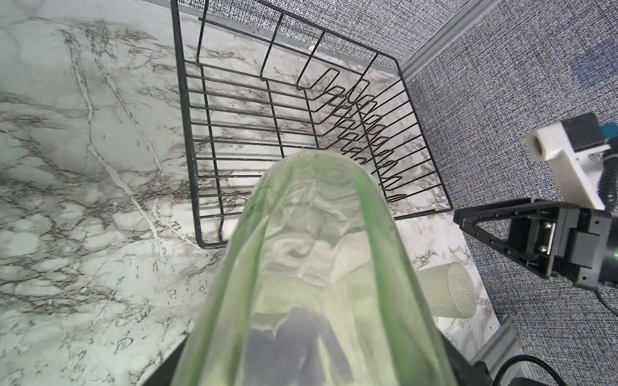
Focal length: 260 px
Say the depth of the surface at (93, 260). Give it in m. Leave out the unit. 0.269
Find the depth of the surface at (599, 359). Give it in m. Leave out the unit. 0.556
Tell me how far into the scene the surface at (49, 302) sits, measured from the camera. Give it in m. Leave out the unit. 0.243
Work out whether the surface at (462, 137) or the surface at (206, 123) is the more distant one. surface at (462, 137)
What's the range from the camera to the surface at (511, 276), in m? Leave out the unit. 0.670
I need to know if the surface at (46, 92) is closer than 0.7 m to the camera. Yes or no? Yes
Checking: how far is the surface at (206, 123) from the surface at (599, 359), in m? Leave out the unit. 0.917
